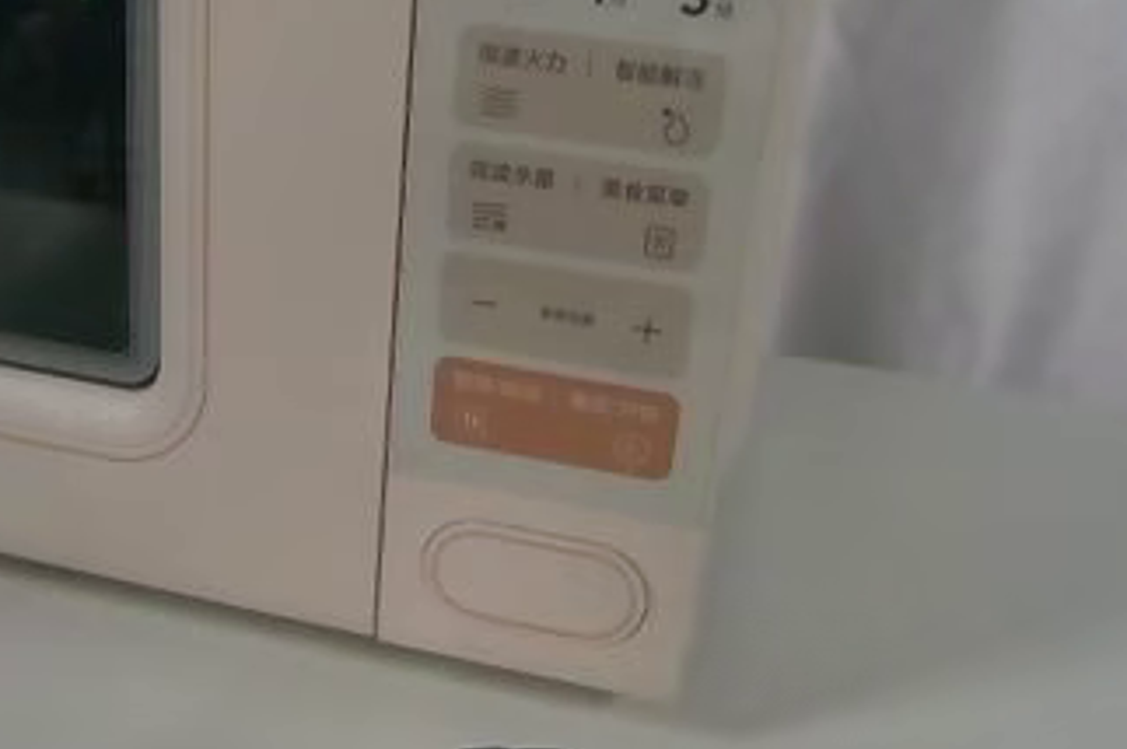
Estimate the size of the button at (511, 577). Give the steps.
Physical size: about 5.6 cm
Edge pixels: (426, 563), (647, 600)
Apparent size = sqrt((647 - 426)^2 + (600 - 563)^2) = 224 px
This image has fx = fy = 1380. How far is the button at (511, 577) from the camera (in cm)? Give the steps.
Depth = focal length * physical size / apparent size = 1380 * 5.6 / 224 = 34.5 cm
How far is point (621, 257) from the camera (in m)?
0.309
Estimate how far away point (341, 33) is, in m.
0.309
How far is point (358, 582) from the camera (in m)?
0.361
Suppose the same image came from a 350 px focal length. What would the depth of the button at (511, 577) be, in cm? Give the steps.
Depth = focal length * physical size / apparent size = 350 * 5.6 / 224 = 8.7 cm
